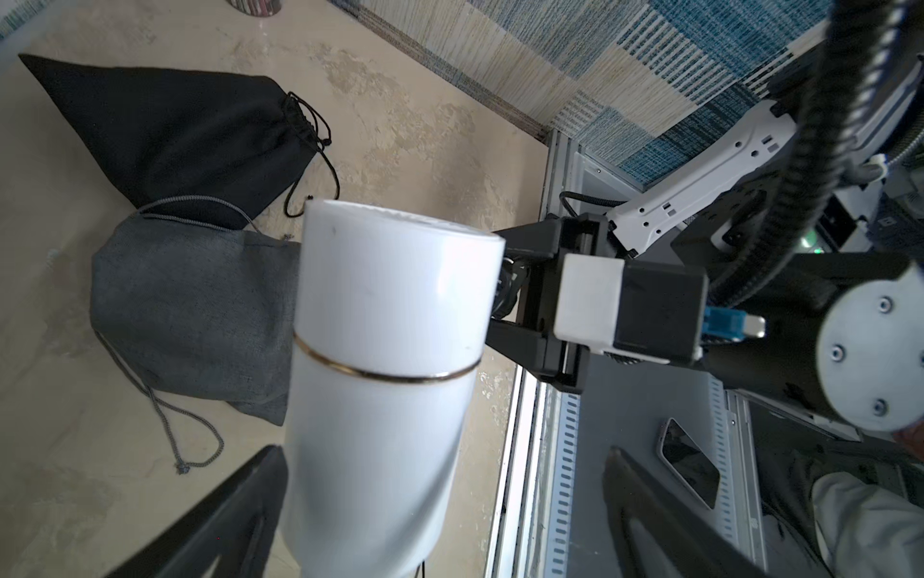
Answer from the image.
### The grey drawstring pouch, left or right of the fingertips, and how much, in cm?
left 24.4 centimeters

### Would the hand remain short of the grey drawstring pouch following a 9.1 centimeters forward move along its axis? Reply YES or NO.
YES

